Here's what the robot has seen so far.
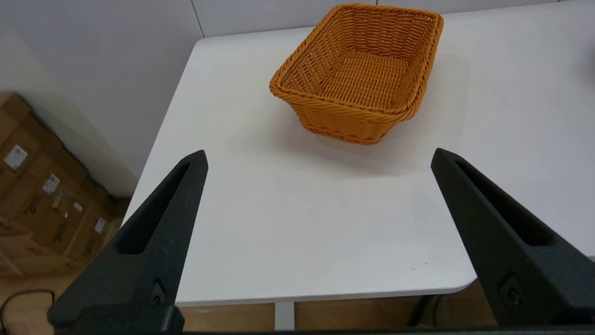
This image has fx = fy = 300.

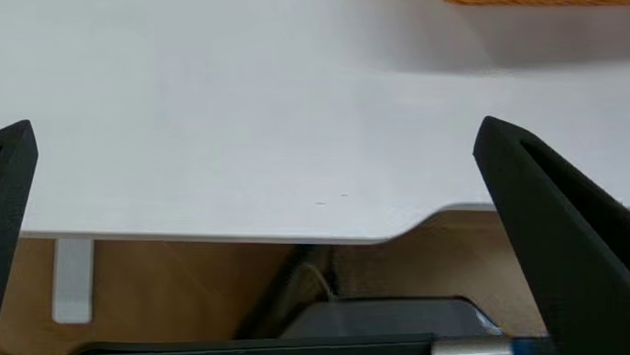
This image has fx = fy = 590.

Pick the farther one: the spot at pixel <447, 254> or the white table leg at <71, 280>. the spot at pixel <447, 254>
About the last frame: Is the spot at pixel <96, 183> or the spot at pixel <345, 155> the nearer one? the spot at pixel <96, 183>
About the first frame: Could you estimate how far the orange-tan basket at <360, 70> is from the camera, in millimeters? 540 millimetres
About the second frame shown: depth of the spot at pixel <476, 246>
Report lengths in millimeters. 1150 millimetres
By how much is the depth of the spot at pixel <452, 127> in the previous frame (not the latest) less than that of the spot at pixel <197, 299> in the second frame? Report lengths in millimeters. 544 millimetres
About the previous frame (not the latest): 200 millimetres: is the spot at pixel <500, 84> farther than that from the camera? yep
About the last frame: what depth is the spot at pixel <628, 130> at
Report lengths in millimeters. 464 millimetres
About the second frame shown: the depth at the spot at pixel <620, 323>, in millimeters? 88 millimetres
